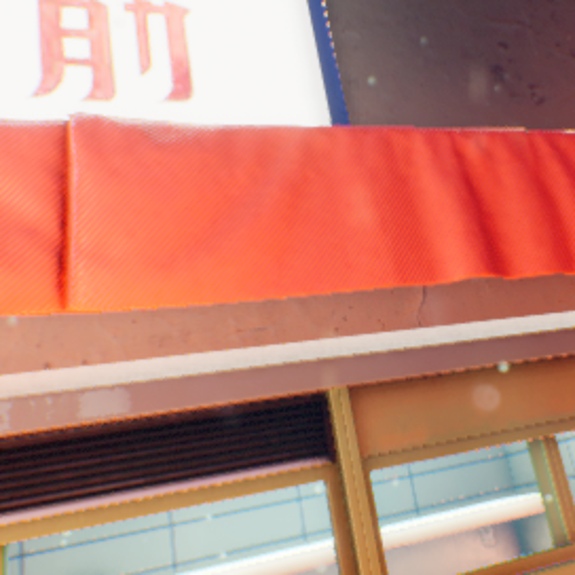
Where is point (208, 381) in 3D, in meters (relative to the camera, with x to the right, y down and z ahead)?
(-0.22, 0.28, 2.12)

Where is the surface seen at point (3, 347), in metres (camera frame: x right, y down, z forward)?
(-0.72, 0.15, 1.93)

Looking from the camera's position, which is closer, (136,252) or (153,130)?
(136,252)

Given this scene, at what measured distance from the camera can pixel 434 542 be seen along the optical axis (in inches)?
151

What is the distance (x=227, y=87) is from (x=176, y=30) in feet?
0.99

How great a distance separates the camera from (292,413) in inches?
86.3

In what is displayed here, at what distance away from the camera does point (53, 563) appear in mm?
3571

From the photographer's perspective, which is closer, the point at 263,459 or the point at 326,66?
the point at 263,459

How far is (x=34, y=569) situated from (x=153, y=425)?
1.90 metres

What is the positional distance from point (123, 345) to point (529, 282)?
138 cm

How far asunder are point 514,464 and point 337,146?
3.48m

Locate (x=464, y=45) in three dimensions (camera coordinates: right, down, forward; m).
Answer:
(0.84, -1.15, 3.06)

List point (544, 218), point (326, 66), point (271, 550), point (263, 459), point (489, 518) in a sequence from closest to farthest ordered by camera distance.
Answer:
point (544, 218)
point (263, 459)
point (326, 66)
point (489, 518)
point (271, 550)

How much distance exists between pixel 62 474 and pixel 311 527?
2.14 meters

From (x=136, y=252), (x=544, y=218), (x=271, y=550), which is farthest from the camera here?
(x=271, y=550)

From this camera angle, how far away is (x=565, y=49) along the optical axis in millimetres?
3205

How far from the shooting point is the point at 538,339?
94.6 inches

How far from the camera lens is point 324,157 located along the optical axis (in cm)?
119

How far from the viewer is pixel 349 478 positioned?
2.11 metres

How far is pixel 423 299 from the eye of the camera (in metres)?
2.23

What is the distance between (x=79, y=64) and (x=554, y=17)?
2.32 meters

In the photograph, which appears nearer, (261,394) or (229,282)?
(229,282)

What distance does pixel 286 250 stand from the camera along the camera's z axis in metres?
1.12
